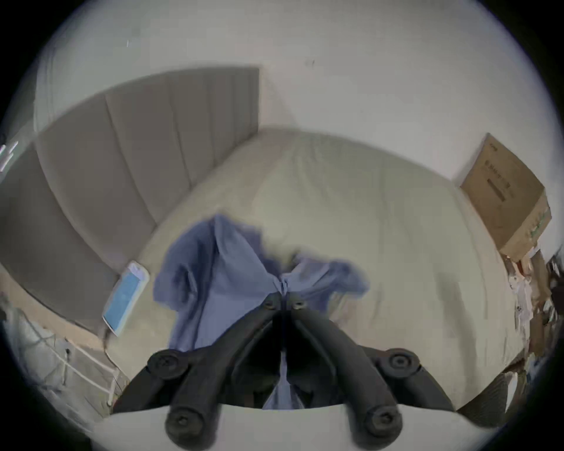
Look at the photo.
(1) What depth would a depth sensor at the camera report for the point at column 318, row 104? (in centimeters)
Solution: about 74.0cm
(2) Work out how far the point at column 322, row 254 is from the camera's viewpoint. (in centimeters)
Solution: about 33.9cm
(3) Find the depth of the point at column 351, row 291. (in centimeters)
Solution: about 28.3cm
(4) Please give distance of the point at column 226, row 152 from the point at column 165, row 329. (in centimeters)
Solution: about 60.9cm
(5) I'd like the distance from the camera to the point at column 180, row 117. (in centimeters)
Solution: about 31.3cm
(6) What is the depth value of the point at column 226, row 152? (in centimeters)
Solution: about 59.5cm
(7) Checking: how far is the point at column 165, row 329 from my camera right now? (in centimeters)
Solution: about 21.5cm
